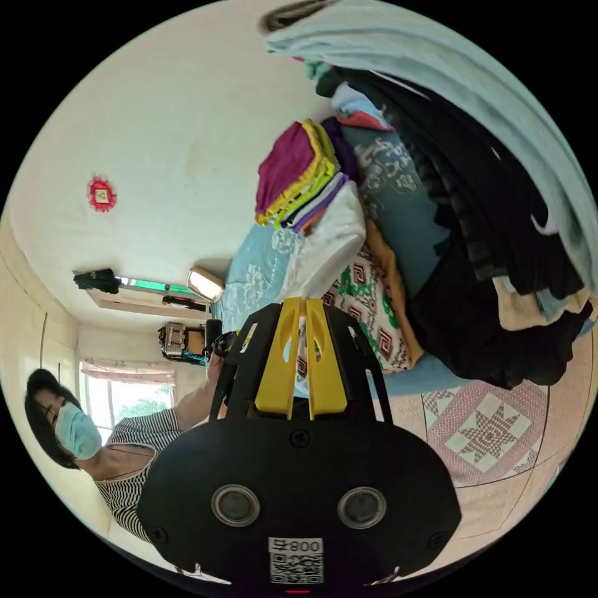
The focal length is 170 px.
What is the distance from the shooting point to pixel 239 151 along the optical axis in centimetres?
80.8

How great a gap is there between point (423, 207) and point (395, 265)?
189 millimetres

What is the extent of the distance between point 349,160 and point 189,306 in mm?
2527

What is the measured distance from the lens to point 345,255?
462mm

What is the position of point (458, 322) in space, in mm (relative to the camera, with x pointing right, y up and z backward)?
(286, -35, -241)

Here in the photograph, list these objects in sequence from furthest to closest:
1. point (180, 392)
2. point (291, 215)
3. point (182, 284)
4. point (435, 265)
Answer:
point (180, 392), point (182, 284), point (291, 215), point (435, 265)

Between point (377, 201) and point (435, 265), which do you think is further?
point (377, 201)

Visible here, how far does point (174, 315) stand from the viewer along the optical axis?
9.738ft

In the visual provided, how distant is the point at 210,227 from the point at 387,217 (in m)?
1.44

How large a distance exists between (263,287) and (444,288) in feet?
3.20

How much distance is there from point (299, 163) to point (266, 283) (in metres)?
0.70

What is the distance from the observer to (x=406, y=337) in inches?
13.31

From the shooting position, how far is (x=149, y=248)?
4.364ft

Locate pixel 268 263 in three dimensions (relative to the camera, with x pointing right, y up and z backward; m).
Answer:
(-0.209, 0.252, -1.071)

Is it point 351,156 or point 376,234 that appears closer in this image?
point 376,234

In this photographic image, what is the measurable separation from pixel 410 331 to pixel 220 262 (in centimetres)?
193.3

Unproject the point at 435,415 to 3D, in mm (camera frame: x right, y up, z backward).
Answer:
(820, -687, -745)

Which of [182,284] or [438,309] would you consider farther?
[182,284]

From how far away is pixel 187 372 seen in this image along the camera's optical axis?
3.77m

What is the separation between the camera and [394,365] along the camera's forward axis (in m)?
0.34

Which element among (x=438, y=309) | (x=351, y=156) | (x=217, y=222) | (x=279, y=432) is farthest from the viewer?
(x=217, y=222)

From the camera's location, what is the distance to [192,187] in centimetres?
95.0

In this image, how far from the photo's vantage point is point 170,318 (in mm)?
3010
